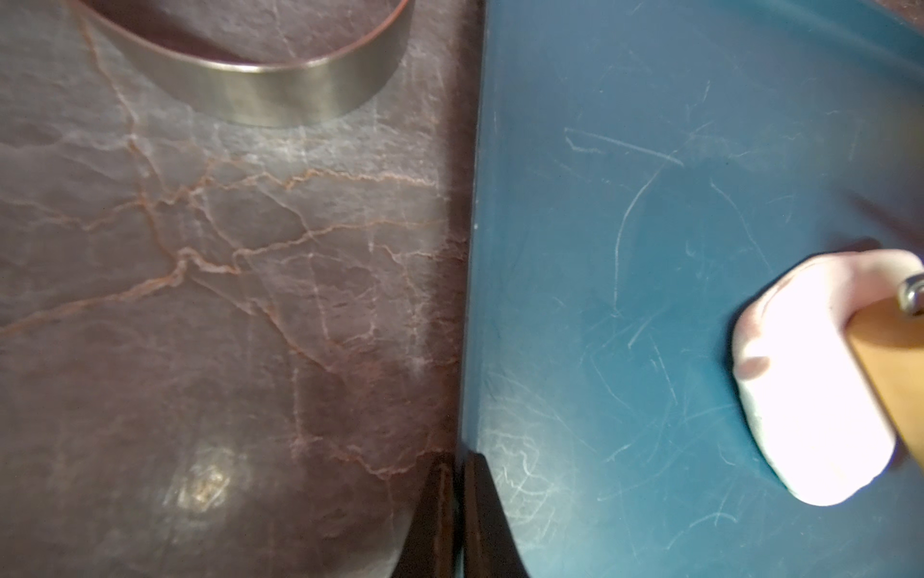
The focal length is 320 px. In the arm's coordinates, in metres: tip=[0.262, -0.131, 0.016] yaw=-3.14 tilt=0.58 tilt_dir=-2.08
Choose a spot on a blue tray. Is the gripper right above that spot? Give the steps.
Blue tray: at (700, 141)
Where the gripper would land: (457, 466)
Offset right in the picture ≈ 0.094 m
Offset up in the picture ≈ 0.102 m
Picture right, in the arm's axes = (cos(yaw), sin(yaw)) = (cos(-3.14), sin(-3.14)) = (-1.000, -0.002)
Picture up, in the arm's axes = (-sin(yaw), cos(yaw)) = (0.002, -1.000)
Move = offset right × picture right + offset up × picture up = 0.094 × (-1.000, -0.002) + 0.102 × (0.002, -1.000) = (-0.094, -0.102) m
Target = tip + move = (0.262, -0.131) + (-0.094, -0.102) = (0.168, -0.233) m
Length of the move = √((-0.094)² + (-0.102)²) = 0.139 m
Lined up (within 0.02 m)? 0.139 ≥ 0.02, so no
